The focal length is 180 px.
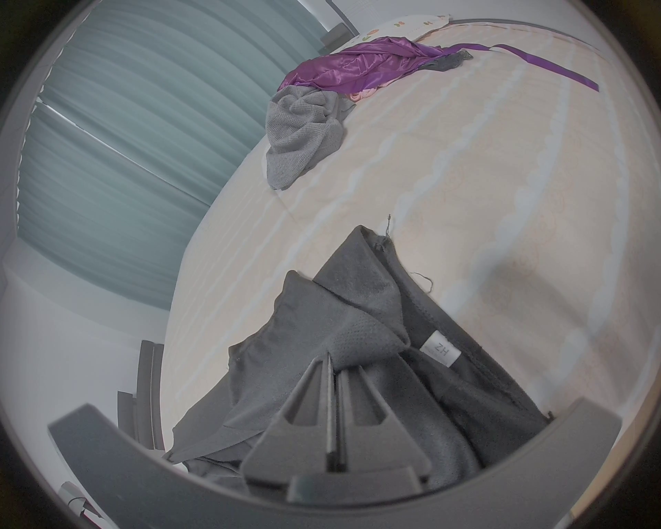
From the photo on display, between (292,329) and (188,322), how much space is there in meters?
0.466

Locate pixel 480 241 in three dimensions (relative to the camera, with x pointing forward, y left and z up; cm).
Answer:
(9.3, -9.7, 1.5)

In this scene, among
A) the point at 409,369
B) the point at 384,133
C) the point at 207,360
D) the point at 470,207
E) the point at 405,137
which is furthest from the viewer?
the point at 207,360

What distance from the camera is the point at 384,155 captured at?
0.176 m

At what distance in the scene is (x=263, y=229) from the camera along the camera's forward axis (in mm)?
283

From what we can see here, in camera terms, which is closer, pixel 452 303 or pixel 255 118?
pixel 452 303

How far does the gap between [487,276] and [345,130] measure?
11.82 inches

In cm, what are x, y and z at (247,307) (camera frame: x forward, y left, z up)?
(22.9, 11.5, -5.9)

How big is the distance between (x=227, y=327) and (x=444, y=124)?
391mm

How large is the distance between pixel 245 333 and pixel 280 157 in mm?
278

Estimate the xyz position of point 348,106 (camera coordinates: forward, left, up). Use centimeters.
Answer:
(28.4, -3.6, 31.6)

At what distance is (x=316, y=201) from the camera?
21.7 cm

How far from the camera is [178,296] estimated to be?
27.51 inches

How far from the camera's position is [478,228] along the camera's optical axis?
3.78 inches

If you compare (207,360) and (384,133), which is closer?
(384,133)

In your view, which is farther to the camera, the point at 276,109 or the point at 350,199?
the point at 276,109

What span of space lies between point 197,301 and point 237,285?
257 mm

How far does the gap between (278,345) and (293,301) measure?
45 mm

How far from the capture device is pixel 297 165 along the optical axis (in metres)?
0.258

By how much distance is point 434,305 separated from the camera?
0.099 m

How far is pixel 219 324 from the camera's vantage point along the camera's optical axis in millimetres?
267

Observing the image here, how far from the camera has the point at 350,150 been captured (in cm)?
22.0

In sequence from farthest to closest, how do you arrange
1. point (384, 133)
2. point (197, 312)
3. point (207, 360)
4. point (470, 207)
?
point (197, 312)
point (207, 360)
point (384, 133)
point (470, 207)
